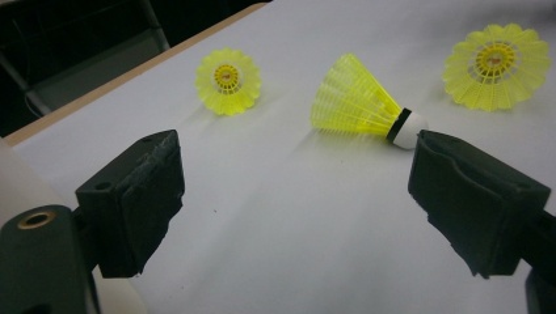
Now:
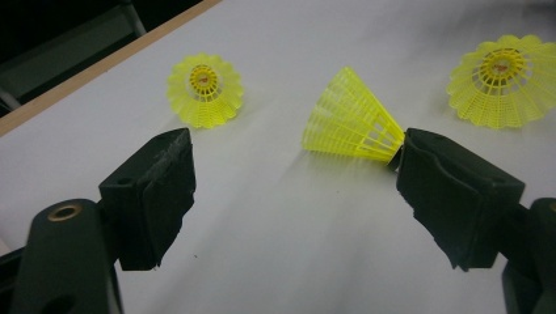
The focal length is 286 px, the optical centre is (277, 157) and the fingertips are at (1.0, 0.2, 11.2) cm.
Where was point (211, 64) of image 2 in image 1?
[234, 60]
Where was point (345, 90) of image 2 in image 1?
[348, 70]
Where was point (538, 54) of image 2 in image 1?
[522, 43]
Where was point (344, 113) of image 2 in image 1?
[347, 89]
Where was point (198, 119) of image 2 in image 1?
[220, 108]
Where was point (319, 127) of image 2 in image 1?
[325, 102]
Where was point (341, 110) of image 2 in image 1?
[344, 87]
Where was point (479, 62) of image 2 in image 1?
[473, 54]
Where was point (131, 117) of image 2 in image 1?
[162, 108]
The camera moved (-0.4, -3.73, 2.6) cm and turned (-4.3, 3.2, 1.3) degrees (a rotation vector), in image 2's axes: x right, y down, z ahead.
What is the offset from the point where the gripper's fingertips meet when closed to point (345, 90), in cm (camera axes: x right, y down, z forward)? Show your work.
Match in image 1: (348, 70)
Lens distortion: small
With the camera's turn undone = (348, 70) rotated by (4.3, -3.2, -1.3) degrees = (331, 46)
Shift in y = 46 - 90 = -44 px
Pixels from centre = 46 - 157 = -111 px
Depth = (focal length * move down - pixels from centre * move ahead) / shift = (286 * (-3.73) - (-111) * 2.6) / (-44) = (-1066.78 - (-288.6)) / (-44) = -778.18 / (-44) = 17.7 cm
Right of the camera = (x - centre x) * depth / focal length = (345 - 277) * 17.7 / 286 = 4.2 cm
Down from the camera = (y - centre y) * depth / focal length = (90 - 157) * 17.7 / 286 = -4.1 cm
From the fingertips = (right, down, depth) - fingertips = (4.2, -4.1, 17.7) - (1.0, 0.2, 11.2) = (3.2, -4.3, 6.5) cm
Is that point where the fingertips would close? no
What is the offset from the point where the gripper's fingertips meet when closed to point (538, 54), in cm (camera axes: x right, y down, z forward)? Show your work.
Match in image 1: (522, 43)
Lens distortion: small
With the camera's turn undone = (522, 43) rotated by (4.3, -3.2, -1.3) degrees = (500, 18)
Shift in x = 500 - 538 = -38 px
Pixels from centre = 500 - 277 = 223 px
Depth = (focal length * move right - pixels from centre * move ahead) / shift = (286 * (-0.4) - 223 * 2.6) / (-38) = (-114.4 - 579.8) / (-38) = -694.2 / (-38) = 18.3 cm
Right of the camera = (x - centre x) * depth / focal length = (538 - 277) * 18.3 / 286 = 16.7 cm
Down from the camera = (y - centre y) * depth / focal length = (54 - 157) * 18.3 / 286 = -6.6 cm
From the fingertips = (right, down, depth) - fingertips = (16.7, -6.6, 18.3) - (1.0, 0.2, 11.2) = (15.7, -6.8, 7.1) cm
Is that point where the fingertips would close? no
